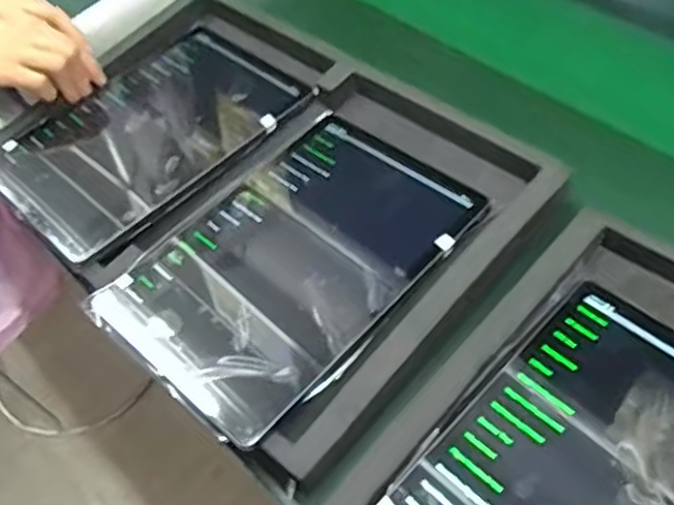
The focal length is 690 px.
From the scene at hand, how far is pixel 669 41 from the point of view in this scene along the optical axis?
129.5 cm

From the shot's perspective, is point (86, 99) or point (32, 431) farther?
point (32, 431)

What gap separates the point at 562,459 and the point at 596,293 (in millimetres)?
121

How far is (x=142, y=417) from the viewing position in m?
1.33

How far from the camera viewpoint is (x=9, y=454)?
49.61 inches

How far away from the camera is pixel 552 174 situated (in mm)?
503

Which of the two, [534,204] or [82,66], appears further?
[82,66]

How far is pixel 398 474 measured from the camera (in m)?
0.41

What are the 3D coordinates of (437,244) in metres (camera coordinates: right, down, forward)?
(0.072, -0.006, 0.497)

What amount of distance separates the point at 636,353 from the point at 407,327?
0.14 meters

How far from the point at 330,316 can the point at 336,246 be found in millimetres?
59

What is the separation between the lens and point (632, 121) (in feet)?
4.41

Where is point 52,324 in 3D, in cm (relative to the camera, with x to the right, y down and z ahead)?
(-53.9, 13.7, 129.2)

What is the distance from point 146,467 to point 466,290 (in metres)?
0.98

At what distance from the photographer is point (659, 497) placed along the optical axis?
0.39m

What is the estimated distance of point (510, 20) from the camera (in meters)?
1.23

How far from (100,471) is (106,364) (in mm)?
213

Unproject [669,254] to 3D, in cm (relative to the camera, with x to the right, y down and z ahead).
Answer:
(23.1, 0.1, 48.3)

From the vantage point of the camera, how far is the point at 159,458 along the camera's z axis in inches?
50.49

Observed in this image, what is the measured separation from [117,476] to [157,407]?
155 millimetres

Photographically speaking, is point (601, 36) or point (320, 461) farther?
point (601, 36)

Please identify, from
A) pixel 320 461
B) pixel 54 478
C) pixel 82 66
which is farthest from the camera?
pixel 54 478

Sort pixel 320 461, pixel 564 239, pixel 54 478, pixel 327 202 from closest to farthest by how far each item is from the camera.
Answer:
1. pixel 320 461
2. pixel 564 239
3. pixel 327 202
4. pixel 54 478
